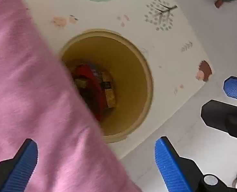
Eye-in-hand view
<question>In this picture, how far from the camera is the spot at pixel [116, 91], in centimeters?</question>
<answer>70.8 cm from the camera.</answer>
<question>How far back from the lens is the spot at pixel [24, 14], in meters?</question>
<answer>Roughly 0.214 m from the viewpoint.</answer>
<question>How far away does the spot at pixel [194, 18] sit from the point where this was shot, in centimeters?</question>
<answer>Around 107.5 cm.</answer>
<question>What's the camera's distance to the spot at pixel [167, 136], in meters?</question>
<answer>Close to 0.908 m.</answer>
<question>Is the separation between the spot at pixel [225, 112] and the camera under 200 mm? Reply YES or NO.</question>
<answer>YES</answer>
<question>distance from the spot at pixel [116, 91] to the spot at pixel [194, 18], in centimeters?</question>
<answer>74.7 cm or so.</answer>
